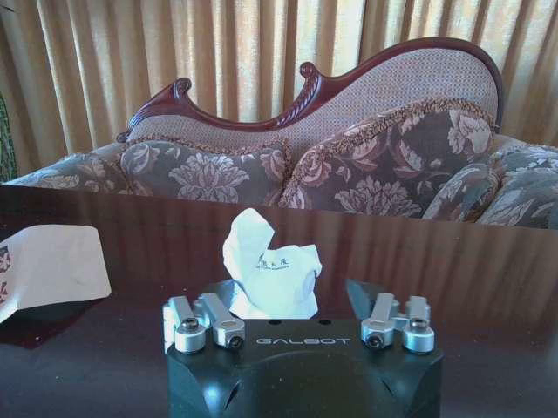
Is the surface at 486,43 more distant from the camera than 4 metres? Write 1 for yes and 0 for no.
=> 0
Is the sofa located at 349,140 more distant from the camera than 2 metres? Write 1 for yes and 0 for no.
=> 0
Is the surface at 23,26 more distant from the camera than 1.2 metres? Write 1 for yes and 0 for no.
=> 1
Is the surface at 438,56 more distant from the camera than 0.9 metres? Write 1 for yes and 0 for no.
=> 1
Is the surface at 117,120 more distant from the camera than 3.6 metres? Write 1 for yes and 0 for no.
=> 0
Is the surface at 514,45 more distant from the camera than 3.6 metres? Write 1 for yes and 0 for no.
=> 0
